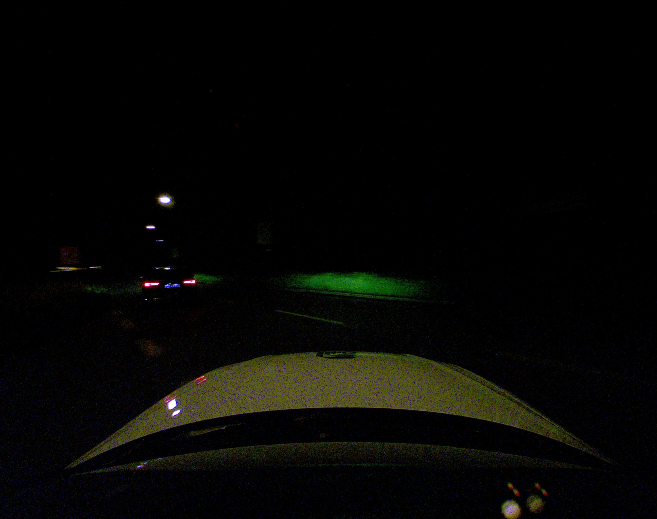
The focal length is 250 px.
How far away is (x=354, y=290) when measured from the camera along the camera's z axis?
35.2 feet

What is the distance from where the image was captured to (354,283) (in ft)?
34.9

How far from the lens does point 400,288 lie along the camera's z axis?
30.1 feet

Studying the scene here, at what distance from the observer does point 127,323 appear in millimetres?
6935

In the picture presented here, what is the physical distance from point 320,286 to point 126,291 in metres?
15.1

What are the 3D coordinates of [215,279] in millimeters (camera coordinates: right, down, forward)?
(-10542, 1916, 21990)

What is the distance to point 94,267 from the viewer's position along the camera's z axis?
2914 inches

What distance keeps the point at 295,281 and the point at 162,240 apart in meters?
61.0

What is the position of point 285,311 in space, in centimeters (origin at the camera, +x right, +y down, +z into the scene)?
(-152, 166, 777)

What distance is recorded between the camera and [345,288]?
11052 millimetres

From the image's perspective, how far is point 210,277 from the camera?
23994 millimetres

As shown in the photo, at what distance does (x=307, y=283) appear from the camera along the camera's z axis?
1293 cm

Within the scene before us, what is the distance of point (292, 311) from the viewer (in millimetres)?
7707

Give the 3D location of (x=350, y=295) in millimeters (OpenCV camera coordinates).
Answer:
(755, 1573, 10568)
